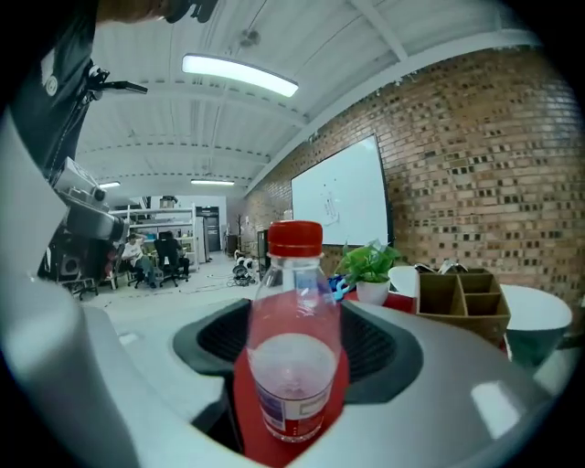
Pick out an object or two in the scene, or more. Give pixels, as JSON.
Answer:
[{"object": "bottle", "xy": [292, 366]}]

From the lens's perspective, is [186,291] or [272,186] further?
[272,186]

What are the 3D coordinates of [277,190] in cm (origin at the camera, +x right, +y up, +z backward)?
(-34.0, 91.4, -286.8)

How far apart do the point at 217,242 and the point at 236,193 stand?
6.537 feet

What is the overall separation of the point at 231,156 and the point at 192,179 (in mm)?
1343

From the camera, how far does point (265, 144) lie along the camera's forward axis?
9.076ft

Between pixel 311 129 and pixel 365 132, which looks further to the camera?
pixel 311 129

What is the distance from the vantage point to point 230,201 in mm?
4744

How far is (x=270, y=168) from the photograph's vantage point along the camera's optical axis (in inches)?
125.18

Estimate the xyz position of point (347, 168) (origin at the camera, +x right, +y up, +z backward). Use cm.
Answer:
(49.3, 58.6, -113.6)

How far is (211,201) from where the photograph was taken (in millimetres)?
4595

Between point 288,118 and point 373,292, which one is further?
point 288,118

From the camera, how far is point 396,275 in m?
0.721

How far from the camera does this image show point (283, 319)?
7.2 cm

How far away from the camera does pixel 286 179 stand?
2552 millimetres

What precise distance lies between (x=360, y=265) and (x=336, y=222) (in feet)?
3.195

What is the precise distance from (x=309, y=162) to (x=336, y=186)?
101.1cm

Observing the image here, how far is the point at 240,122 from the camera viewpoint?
1.968 metres
